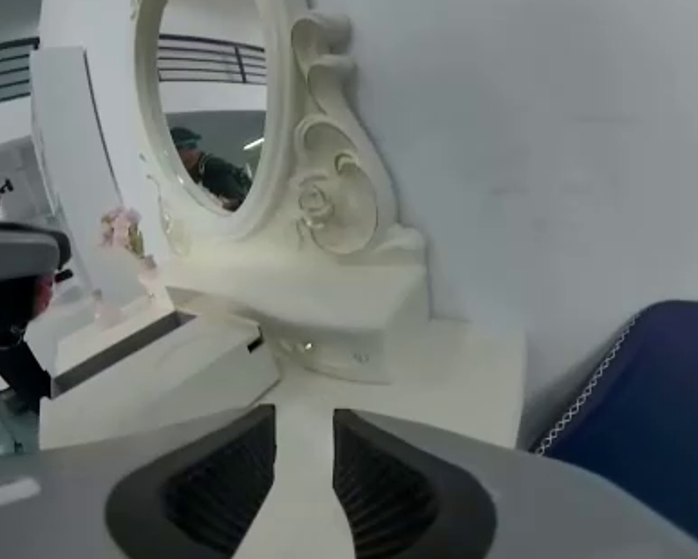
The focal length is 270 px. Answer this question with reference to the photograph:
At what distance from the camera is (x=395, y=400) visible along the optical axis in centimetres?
27.7

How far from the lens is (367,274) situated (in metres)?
0.358

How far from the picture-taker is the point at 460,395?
0.265 metres

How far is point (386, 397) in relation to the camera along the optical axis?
284 millimetres

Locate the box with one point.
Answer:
(160, 368)

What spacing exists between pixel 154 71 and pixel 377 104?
612 millimetres

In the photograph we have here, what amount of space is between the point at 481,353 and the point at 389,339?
12.8 cm

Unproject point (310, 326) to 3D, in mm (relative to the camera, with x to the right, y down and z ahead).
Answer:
(-41, 51, 290)

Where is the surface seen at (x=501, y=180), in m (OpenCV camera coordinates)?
(0.163, -0.103, 0.269)

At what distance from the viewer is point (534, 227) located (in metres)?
0.272

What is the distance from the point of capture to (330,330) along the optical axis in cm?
27.9

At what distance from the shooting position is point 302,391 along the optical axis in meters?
0.311

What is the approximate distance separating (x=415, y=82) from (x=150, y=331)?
53.1cm

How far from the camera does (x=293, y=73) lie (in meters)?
0.285

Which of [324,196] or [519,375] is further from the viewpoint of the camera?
[324,196]

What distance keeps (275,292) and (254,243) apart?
163mm

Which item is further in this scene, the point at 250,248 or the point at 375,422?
the point at 250,248

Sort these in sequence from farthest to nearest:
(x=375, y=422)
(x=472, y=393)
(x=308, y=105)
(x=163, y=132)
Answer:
(x=163, y=132), (x=308, y=105), (x=472, y=393), (x=375, y=422)
